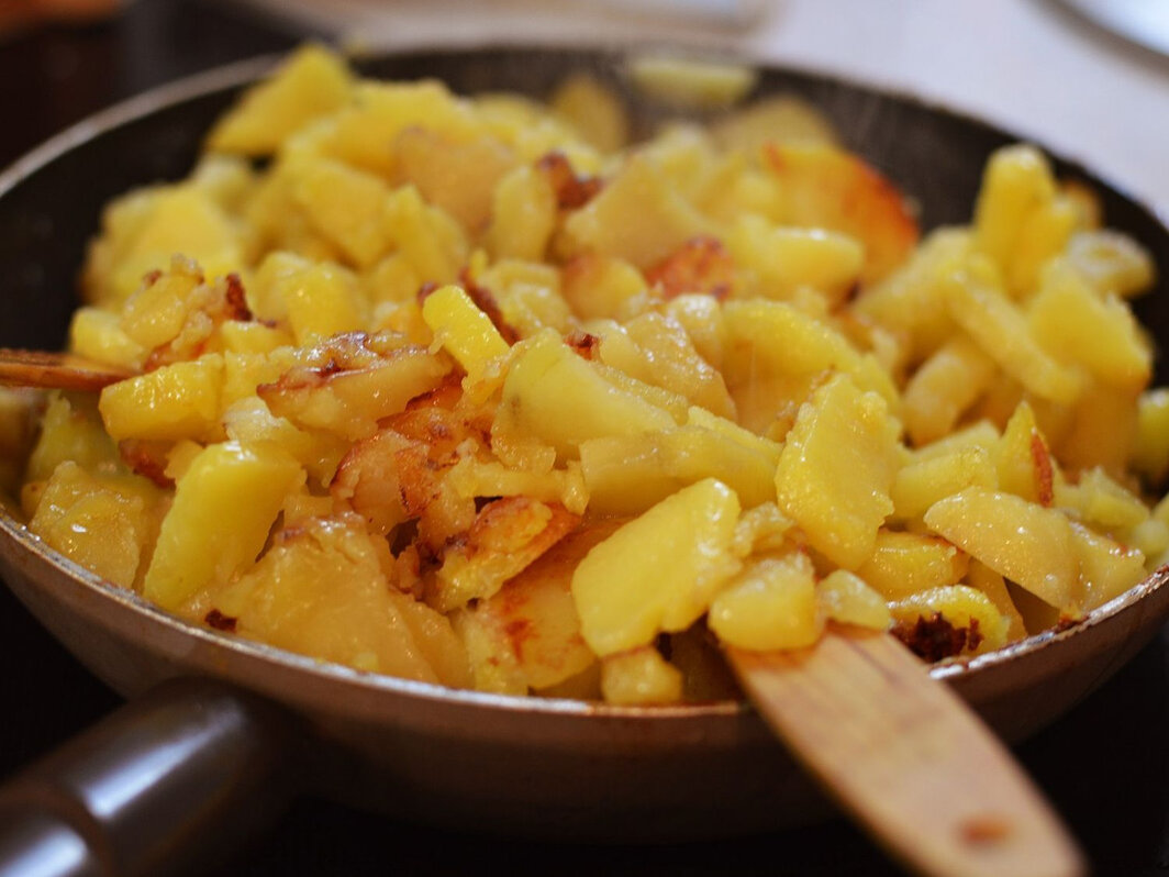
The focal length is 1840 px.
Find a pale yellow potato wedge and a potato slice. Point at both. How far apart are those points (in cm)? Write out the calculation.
Pale yellow potato wedge: at (657, 568), depth ~ 32.3 cm
Potato slice: at (340, 606), depth ~ 33.4 cm
Gap across the image ~ 5.7 cm
Depth gap = 33.4 - 32.3 = 1.1 cm
Distance = sqrt(gap across the image**2 + depth gap**2) = sqrt(5.7**2 + 1.1**2) = 5.8 cm
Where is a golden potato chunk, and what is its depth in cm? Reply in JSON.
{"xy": [839, 469], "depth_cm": 35.3}
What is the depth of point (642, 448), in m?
0.345
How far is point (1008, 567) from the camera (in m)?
0.356
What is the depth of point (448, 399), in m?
0.364
